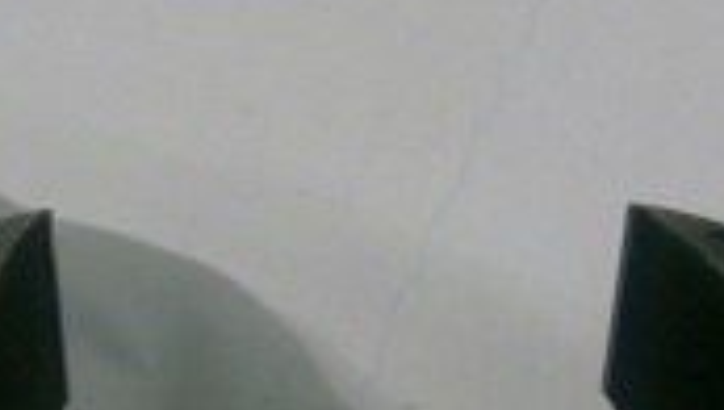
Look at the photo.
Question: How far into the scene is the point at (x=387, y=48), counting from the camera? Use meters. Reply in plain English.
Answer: The distance between the lens and the point at (x=387, y=48) is 0.205 meters.

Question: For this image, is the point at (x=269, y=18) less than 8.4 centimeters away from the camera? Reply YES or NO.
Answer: NO

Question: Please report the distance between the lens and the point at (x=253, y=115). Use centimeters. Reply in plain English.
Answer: Along the camera's viewing axis, the point at (x=253, y=115) is 19.2 centimeters out.

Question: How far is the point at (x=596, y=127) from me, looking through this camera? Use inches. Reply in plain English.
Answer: The z-distance from the camera to the point at (x=596, y=127) is 7.6 inches.

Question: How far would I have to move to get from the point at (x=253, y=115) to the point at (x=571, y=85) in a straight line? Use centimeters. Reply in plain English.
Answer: As the crow flies, the point at (x=253, y=115) to the point at (x=571, y=85) is 6.7 centimeters.

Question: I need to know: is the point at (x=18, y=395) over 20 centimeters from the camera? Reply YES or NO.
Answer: NO

